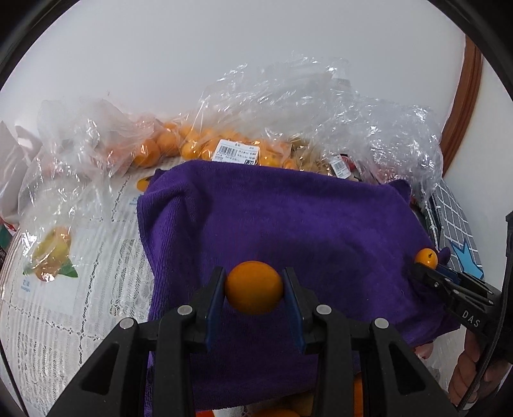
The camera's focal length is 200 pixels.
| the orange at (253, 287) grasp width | 3.2cm |
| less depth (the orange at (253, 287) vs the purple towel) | the orange |
